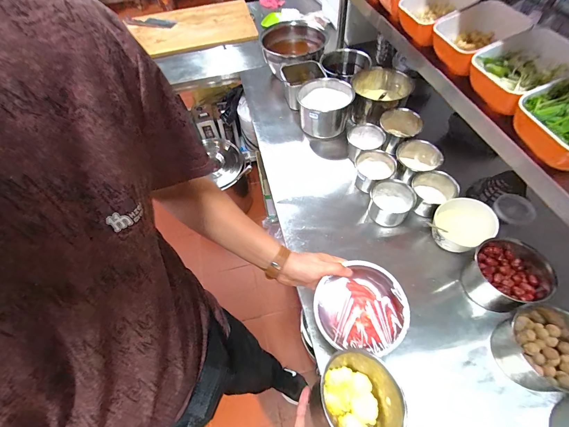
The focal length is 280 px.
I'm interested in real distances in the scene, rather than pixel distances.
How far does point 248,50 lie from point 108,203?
1.469 meters

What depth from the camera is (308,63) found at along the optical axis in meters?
1.084

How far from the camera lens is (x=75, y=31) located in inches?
7.54

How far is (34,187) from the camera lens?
0.182 m

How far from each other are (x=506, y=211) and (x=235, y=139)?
1.328 metres

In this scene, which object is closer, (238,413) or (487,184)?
(487,184)

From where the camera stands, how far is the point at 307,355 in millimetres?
1343

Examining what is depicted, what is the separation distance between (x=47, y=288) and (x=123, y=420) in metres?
0.197

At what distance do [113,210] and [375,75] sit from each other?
1.091 metres

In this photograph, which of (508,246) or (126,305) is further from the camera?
(508,246)

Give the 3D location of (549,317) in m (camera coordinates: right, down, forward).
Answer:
(0.576, 0.226, 0.604)

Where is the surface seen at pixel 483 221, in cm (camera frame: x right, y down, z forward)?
(50.4, 2.1, 70.6)

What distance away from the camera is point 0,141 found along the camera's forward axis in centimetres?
16.6

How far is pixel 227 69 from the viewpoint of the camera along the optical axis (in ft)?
4.740

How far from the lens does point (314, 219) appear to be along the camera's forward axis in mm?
833

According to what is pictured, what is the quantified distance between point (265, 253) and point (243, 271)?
113.5 cm

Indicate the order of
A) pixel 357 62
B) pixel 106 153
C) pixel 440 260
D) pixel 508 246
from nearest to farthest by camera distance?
pixel 106 153 → pixel 508 246 → pixel 440 260 → pixel 357 62

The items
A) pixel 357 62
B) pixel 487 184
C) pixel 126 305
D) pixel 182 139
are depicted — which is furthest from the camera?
pixel 357 62

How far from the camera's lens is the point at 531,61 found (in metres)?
0.600

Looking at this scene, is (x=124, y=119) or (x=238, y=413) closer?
(x=124, y=119)

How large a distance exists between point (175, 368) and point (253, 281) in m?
1.209

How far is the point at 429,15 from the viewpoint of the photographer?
30.62 inches

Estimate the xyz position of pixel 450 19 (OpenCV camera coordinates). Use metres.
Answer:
(0.400, -0.467, 0.671)
